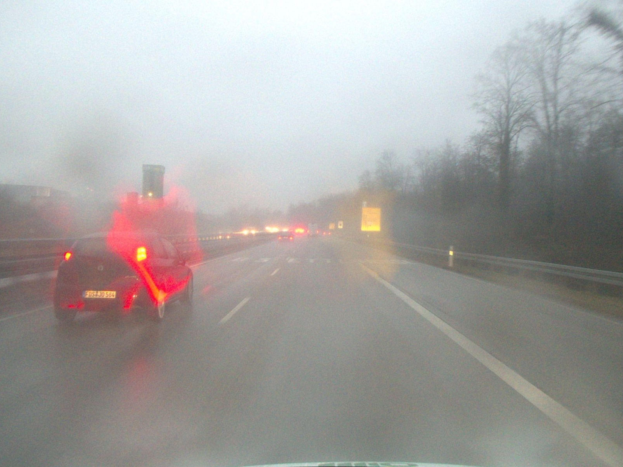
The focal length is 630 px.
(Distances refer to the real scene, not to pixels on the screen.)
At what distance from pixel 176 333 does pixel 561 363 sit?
17.6 ft

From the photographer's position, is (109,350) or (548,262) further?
(548,262)

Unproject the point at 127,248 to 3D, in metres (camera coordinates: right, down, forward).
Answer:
(-2.55, 0.20, 8.86)

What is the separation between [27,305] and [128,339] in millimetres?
1337

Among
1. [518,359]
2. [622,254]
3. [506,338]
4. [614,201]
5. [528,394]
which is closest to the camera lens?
[528,394]

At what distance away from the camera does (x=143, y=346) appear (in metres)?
8.61

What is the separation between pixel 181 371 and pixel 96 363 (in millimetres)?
1221

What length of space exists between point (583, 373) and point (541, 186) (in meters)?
43.8

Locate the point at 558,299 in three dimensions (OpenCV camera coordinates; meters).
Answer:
(5.91, 1.50, 14.86)

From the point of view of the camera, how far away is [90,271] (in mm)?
8583

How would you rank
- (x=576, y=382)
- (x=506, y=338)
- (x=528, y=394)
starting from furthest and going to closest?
(x=506, y=338) > (x=576, y=382) > (x=528, y=394)

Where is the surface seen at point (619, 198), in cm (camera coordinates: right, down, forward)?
(1426, -153, 2856)

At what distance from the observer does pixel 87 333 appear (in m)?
8.43

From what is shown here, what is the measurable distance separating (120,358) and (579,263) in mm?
23390

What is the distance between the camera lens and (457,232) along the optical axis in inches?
1169

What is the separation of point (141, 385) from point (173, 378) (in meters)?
0.47

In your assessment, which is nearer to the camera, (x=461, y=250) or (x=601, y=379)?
(x=601, y=379)

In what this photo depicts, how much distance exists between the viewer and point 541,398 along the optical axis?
581cm

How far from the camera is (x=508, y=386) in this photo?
6288 millimetres

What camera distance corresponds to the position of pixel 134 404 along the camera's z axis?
5.68 m

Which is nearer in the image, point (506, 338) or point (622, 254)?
point (506, 338)

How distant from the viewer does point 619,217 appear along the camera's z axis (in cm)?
2871

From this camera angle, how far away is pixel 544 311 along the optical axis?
12256 mm
